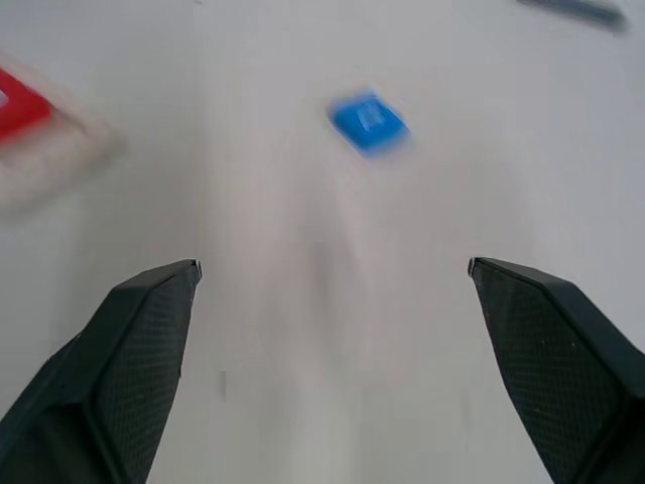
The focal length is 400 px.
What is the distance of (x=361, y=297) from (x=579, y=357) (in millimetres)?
115

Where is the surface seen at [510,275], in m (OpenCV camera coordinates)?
(0.042, 0.007, 0.085)

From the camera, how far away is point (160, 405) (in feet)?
0.251

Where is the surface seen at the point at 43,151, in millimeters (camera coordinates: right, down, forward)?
(-127, -42, 183)

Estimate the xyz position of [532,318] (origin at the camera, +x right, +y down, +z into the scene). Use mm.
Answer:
(41, 14, 75)

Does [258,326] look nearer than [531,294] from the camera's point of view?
No

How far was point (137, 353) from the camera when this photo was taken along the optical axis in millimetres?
67

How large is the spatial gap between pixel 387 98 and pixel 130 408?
22.3cm

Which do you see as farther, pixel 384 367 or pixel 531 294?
pixel 384 367

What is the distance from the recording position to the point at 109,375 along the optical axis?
0.192 feet

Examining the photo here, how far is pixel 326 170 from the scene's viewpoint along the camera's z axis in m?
0.209

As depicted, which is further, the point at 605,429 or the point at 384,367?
the point at 384,367

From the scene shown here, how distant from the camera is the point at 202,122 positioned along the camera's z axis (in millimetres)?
210

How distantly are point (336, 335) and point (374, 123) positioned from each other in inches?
4.78

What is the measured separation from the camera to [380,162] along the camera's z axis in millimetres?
216

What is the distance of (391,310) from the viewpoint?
173 millimetres

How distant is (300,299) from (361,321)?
0.027 metres

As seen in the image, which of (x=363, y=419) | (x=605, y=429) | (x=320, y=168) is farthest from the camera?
(x=320, y=168)

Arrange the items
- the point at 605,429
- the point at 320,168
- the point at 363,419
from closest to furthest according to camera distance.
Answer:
the point at 605,429 → the point at 363,419 → the point at 320,168

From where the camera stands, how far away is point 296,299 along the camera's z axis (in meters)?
0.169

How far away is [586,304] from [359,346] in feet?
0.340

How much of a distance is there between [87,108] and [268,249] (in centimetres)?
11.7

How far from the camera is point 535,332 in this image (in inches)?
2.91
